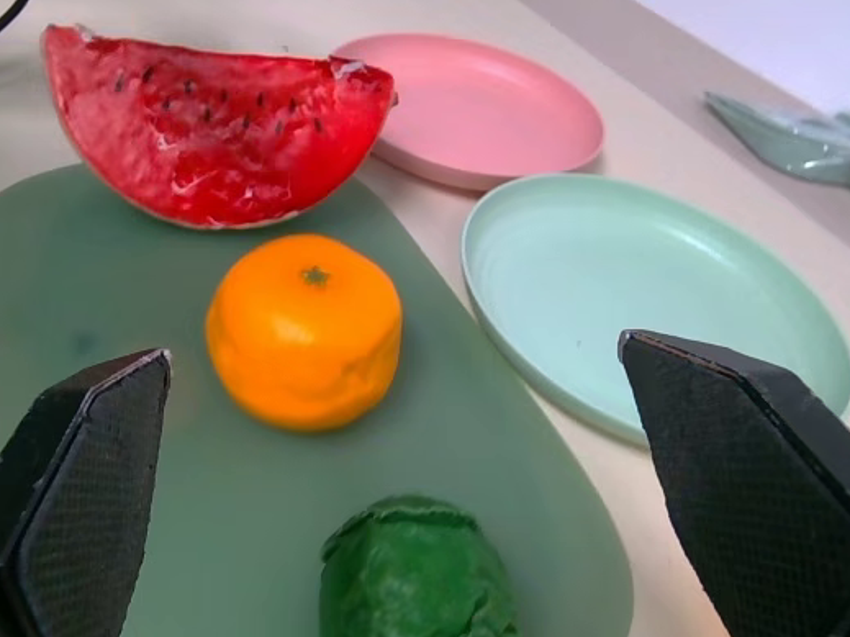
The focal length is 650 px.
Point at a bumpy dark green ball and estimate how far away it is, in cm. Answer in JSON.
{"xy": [418, 626], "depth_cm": 16.3}
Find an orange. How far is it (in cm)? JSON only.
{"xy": [305, 315], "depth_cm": 21.5}
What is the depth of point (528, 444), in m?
0.268
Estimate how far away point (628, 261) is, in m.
0.376
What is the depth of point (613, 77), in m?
0.592
